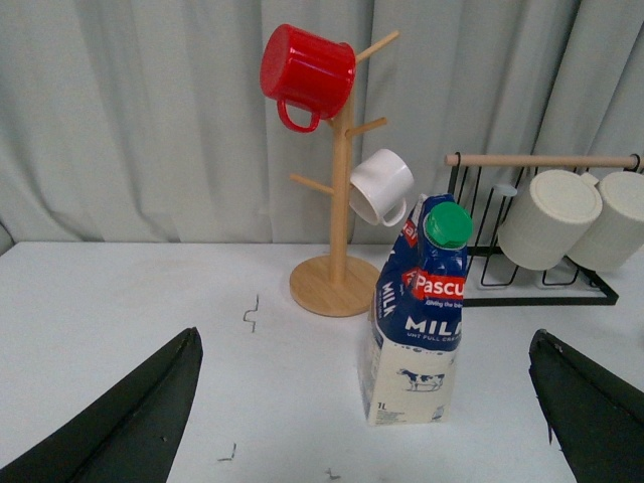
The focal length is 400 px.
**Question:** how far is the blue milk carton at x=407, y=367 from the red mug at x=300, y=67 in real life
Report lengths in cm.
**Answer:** ~26.8 cm

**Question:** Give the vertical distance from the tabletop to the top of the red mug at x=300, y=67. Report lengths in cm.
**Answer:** ~30.3 cm

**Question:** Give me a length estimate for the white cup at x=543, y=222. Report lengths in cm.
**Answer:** ~12.6 cm

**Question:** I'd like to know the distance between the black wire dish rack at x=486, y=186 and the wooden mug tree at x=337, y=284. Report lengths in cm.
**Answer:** ~24.6 cm

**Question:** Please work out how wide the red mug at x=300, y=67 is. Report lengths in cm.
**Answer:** ~8.8 cm

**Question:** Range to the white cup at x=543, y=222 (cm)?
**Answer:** ~42.4 cm

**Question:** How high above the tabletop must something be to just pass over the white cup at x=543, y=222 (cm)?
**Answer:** ~16.7 cm

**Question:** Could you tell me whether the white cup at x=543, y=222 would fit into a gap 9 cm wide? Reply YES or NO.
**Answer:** YES

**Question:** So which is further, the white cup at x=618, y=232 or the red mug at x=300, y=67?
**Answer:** the white cup

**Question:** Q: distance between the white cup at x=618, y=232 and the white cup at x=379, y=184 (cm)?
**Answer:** ~26.4 cm

